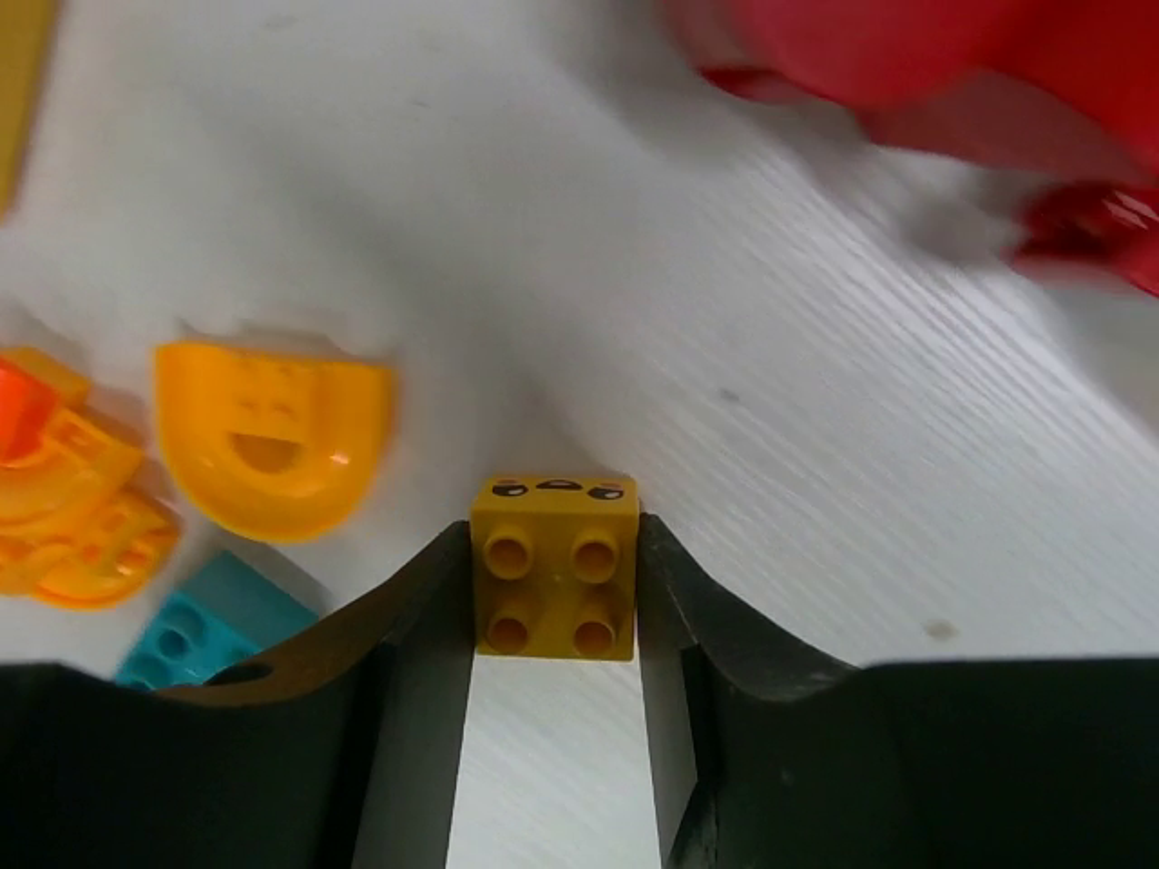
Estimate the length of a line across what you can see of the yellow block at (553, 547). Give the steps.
Real span ≈ 3.4 cm
Edges: (552, 657), (555, 479)
Span in pixels = √((555 - 552)² + (657 - 479)²) = 178 px
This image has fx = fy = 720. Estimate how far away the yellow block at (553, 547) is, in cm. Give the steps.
Depth = focal length × real span / span in pixels = 720 × 3.4 / 178 = 13.8 cm
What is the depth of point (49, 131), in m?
0.14
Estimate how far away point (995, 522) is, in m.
0.15
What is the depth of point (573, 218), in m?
0.14
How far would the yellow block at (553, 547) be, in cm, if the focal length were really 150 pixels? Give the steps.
Depth = focal length × real span / span in pixels = 150 × 3.4 / 178 = 2.9 cm
